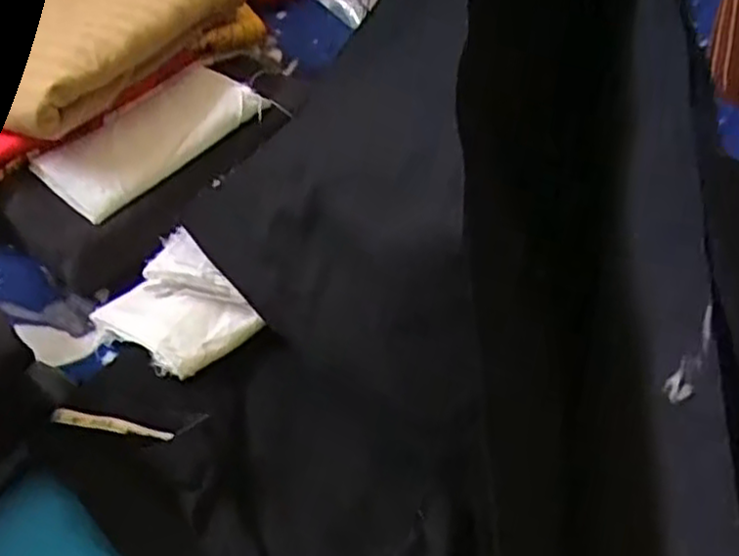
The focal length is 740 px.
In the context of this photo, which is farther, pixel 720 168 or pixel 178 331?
pixel 720 168

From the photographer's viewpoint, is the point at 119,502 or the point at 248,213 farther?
the point at 248,213

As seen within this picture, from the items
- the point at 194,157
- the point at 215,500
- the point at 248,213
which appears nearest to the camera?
the point at 215,500

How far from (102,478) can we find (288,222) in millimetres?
185

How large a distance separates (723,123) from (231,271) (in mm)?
494

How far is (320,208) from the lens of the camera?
0.413 m

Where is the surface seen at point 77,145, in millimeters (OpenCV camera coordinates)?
(-250, -113, 636)

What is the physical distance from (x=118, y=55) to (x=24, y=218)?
6.14 inches

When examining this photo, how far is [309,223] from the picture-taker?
422mm

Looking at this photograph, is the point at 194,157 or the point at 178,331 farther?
the point at 194,157

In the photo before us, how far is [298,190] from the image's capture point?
432mm

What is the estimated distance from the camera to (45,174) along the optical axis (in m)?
0.613

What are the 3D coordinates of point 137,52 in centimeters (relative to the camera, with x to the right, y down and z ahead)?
(-19.9, -19.3, 63.6)

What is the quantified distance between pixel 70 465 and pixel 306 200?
0.210 meters

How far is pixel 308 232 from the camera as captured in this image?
1.392 ft

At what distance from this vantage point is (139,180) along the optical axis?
0.613 m

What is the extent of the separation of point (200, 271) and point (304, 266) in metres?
0.120

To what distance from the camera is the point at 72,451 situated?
441 mm

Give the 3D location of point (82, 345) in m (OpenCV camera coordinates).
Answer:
(-0.218, 0.051, 0.563)

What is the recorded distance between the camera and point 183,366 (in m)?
0.487

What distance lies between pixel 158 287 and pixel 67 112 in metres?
0.175

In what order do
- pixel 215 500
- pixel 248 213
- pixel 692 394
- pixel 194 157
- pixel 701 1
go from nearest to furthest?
pixel 692 394
pixel 215 500
pixel 248 213
pixel 194 157
pixel 701 1

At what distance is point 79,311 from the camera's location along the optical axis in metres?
0.585
